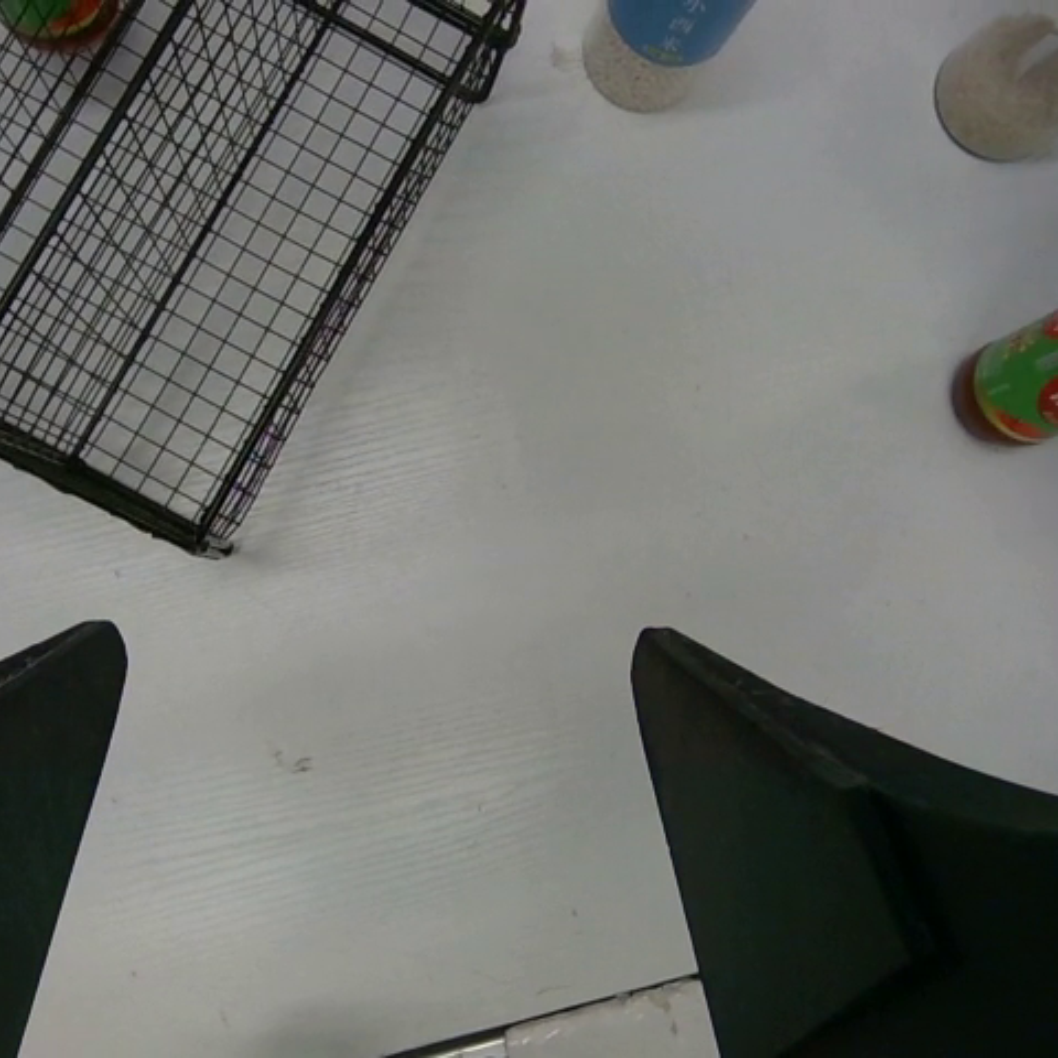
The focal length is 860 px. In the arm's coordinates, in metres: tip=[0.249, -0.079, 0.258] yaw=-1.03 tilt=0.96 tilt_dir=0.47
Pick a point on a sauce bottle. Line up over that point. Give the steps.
Sauce bottle: at (1048, 380)
Spot straight below the gripper: (347, 621)
Offset right in the image ≈ 0.293 m
Offset up in the image ≈ 0.103 m
Image right, in the arm's axes = (cos(yaw), sin(yaw)) = (cos(-1.03), sin(-1.03)) = (0.515, -0.857)
Image up, in the arm's axes = (-sin(yaw), cos(yaw)) = (0.857, 0.515)
Move = offset right × image right + offset up × image up = 0.293 × (0.515, -0.857) + 0.103 × (0.857, 0.515) = (0.239, -0.198) m
New position = tip + move = (0.249, -0.079) + (0.239, -0.198) = (0.488, -0.277) m
Length of the move = √(0.239² + (-0.198)²) = 0.310 m
Lined up before the move (within 0.02 m)? 0.310 ≥ 0.02, so no
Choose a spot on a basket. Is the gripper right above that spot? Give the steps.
Basket: at (98, 258)
Spot straight below the gripper: (347, 621)
Offset right in the image ≈ -0.114 m
Offset up in the image ≈ 0.162 m
Image right, in the arm's axes = (cos(yaw), sin(yaw)) = (cos(-1.03), sin(-1.03)) = (0.515, -0.857)
Image up, in the arm's axes = (-sin(yaw), cos(yaw)) = (0.857, 0.515)
Move = offset right × image right + offset up × image up = -0.114 × (0.515, -0.857) + 0.162 × (0.857, 0.515) = (0.080, 0.181) m
New position = tip + move = (0.249, -0.079) + (0.080, 0.181) = (0.329, 0.102) m
Length of the move = √(0.080² + 0.181²) = 0.198 m
Lined up (within 0.02 m)? 0.198 ≥ 0.02, so no
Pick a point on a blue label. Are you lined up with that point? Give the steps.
Blue label: at (666, 38)
Spot straight below the gripper: (347, 621)
Offset right in the image ≈ 0.129 m
Offset up in the image ≈ 0.243 m
Image right, in the arm's axes = (cos(yaw), sin(yaw)) = (cos(-1.03), sin(-1.03)) = (0.515, -0.857)
Image up, in the arm's axes = (-sin(yaw), cos(yaw)) = (0.857, 0.515)
Move = offset right × image right + offset up × image up = 0.129 × (0.515, -0.857) + 0.243 × (0.857, 0.515) = (0.275, 0.015) m
New position = tip + move = (0.249, -0.079) + (0.275, 0.015) = (0.524, -0.064) m
Length of the move = √(0.275² + 0.015²) = 0.275 m
Lined up (within 0.02 m)? 0.275 ≥ 0.02, so no
